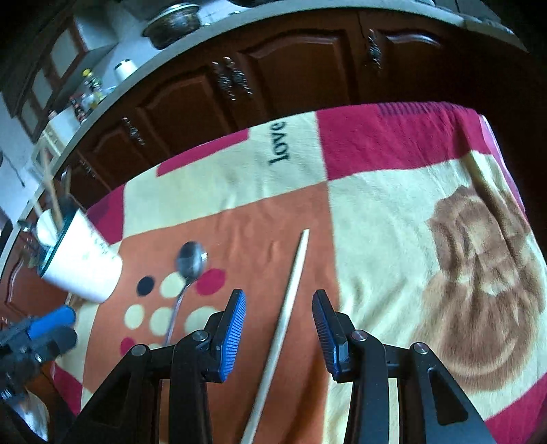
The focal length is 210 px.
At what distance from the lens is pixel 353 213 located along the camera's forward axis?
0.605 feet

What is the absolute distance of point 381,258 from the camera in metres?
0.154

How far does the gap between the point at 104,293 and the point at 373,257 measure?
0.344 m

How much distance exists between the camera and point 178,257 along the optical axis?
8.15 inches

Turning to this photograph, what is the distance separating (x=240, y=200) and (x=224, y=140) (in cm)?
9.0

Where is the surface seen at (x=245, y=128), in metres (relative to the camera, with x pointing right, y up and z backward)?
(-0.098, 0.372, -0.608)

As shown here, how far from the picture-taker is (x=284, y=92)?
49.9cm

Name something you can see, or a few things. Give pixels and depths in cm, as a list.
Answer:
- pale chopstick [282,324]: 14.9 cm

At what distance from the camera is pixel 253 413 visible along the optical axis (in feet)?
0.373

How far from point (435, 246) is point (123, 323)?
343 millimetres

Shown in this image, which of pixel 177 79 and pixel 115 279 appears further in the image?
pixel 177 79

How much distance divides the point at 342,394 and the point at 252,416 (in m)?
0.065

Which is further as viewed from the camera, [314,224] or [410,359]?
[314,224]

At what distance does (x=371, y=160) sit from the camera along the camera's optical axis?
19.5cm

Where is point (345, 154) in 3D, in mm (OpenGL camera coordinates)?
(74, 94, -203)

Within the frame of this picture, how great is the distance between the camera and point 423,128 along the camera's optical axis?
175 millimetres

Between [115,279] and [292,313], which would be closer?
[292,313]

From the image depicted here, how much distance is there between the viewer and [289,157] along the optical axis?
0.223 meters
